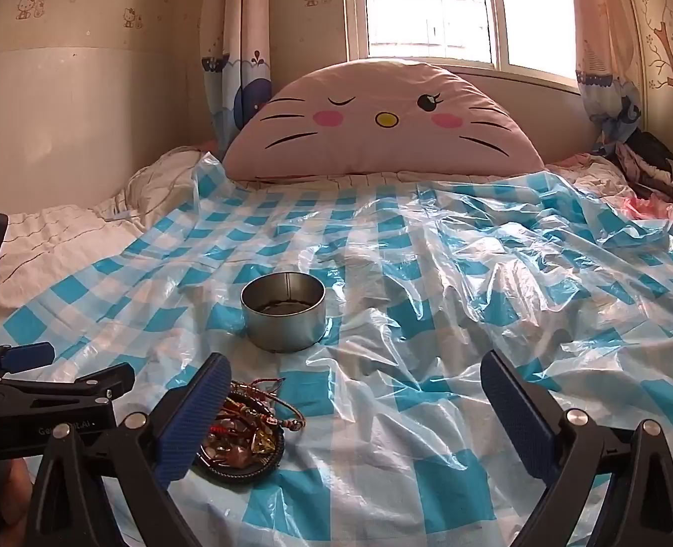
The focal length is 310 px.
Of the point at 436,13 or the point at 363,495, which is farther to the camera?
the point at 436,13

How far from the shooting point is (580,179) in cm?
76.9

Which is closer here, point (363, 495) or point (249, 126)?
point (363, 495)

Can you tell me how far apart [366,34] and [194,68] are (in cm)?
81.6

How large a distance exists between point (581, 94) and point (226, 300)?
151.8cm

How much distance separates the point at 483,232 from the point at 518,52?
116.2 cm

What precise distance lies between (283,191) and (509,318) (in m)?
0.805

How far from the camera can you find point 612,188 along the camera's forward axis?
27.41 inches

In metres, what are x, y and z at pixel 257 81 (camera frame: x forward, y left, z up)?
(0.983, 0.313, 0.729)

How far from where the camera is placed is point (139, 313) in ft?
1.263

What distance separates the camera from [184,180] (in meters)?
0.790

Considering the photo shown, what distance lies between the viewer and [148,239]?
0.582 metres

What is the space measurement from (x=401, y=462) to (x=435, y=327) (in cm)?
16.4

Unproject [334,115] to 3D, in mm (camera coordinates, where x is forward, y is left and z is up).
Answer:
(923, 14, 524)

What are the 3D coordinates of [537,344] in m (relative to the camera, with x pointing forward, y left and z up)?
(0.266, -0.210, -0.075)

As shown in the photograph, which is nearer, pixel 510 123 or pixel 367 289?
pixel 367 289

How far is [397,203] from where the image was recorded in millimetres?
746

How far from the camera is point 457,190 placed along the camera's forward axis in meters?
0.780

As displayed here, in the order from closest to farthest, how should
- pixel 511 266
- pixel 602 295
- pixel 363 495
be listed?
pixel 363 495 < pixel 602 295 < pixel 511 266

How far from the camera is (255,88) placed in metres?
0.988

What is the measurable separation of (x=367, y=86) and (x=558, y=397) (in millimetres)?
1023

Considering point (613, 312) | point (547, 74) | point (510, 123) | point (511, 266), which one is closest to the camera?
point (613, 312)

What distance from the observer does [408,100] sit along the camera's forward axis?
87.9cm
